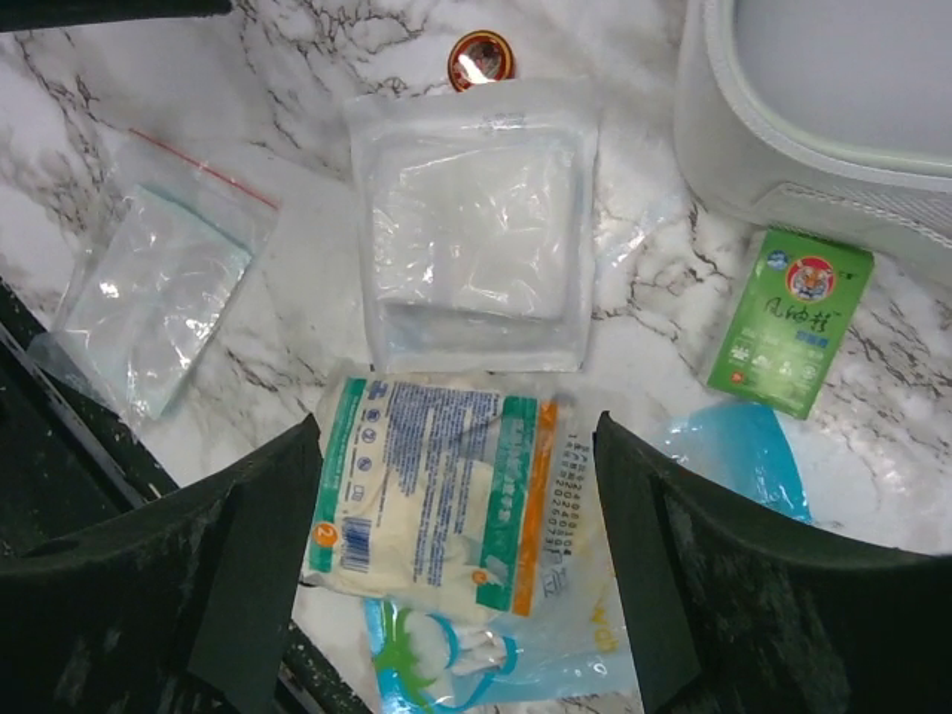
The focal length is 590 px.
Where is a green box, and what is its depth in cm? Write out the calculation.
Location: (805, 286)
Edges: (758, 401), (823, 241)
Span in pixels = sqrt((823 - 758)^2 + (401 - 241)^2) = 173 px
Actual span: about 5.7 cm
Depth = focal length * actual span / span in pixels = 590 * 5.7 / 173 = 19.4 cm
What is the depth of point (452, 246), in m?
0.234
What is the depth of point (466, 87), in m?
0.225
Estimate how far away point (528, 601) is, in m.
0.218
